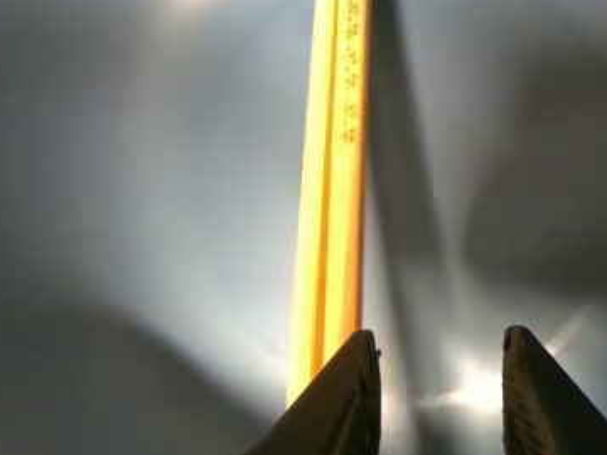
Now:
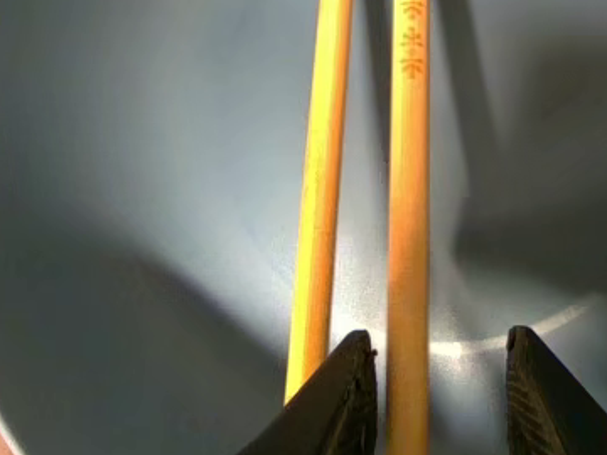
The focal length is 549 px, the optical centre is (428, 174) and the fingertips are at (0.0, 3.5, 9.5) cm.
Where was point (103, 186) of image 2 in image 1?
[86, 259]
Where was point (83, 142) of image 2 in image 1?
[67, 217]
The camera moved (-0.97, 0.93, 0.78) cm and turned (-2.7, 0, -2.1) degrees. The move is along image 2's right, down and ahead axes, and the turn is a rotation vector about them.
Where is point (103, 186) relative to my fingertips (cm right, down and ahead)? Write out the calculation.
Same point in image 1: (86, 259)
Lens distortion: small
Corrected for the turn = (86, 259) rotated by (2.7, 0, 2.1) degrees = (86, 220)
Parallax in y = 220 − 186 = 34 px
Pixels from centre = 220 − 174 = 46 px
Depth = (focal length × move down − pixels from centre × move ahead) ÷ parallax = (549 × 0.93 − 46 × 0.78) ÷ 34 = (510.57 − 35.88) ÷ 34 = 474.69 ÷ 34 = 14.0 cm
Right of the camera = (x − centre x) × depth ÷ focal length = (103 − 428) × 14.0 ÷ 549 = -8.3 cm
Down from the camera = (y − centre y) × depth ÷ focal length = (186 − 174) × 14.0 ÷ 549 = 0.3 cm
From the fingertips = (right, down, depth) − fingertips = (-8.3, 0.3, 14.0) − (0.0, 3.5, 9.5) = (-8.3, -3.2, 4.5) cm
Would the fingertips close on that exact spot? no
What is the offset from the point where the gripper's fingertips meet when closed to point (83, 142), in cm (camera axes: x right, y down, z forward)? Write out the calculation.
Same point in image 1: (67, 217)
Lens distortion: small
Corrected for the turn = (67, 217) rotated by (2.7, 0, 2.1) degrees = (67, 178)
Parallax in y = 178 − 142 = 36 px
Pixels from centre = 178 − 174 = 4 px
Depth = (focal length × move down − pixels from centre × move ahead) ÷ parallax = (549 × 0.93 − 4 × 0.78) ÷ 36 = (510.57 − 3.12) ÷ 36 = 507.45 ÷ 36 = 14.1 cm
Right of the camera = (x − centre x) × depth ÷ focal length = (83 − 428) × 14.1 ÷ 549 = -8.9 cm
Down from the camera = (y − centre y) × depth ÷ focal length = (142 − 174) × 14.1 ÷ 549 = -0.8 cm
From the fingertips = (right, down, depth) − fingertips = (-8.9, -0.8, 14.1) − (0.0, 3.5, 9.5) = (-8.9, -4.3, 4.6) cm
Would the fingertips close on that exact spot? no
